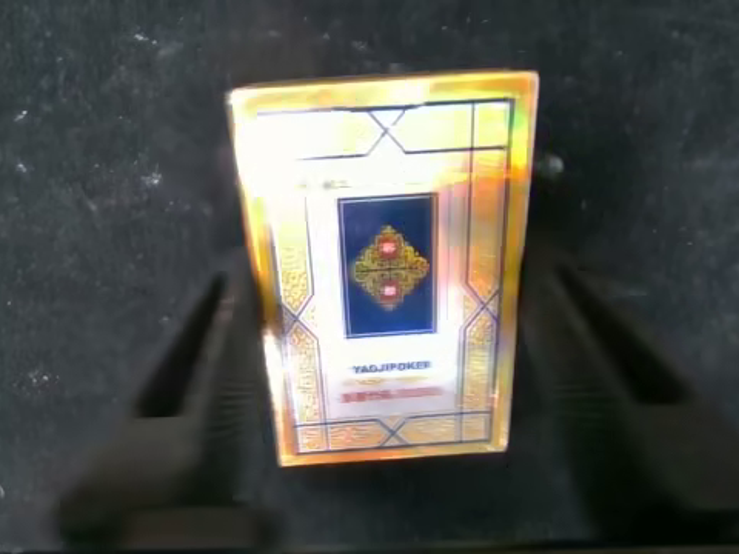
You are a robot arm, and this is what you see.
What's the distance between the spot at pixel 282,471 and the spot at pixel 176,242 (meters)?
0.079 metres
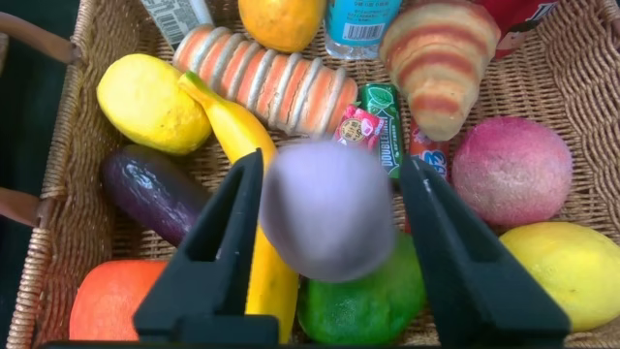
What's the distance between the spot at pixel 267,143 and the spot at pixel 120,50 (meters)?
0.146 metres
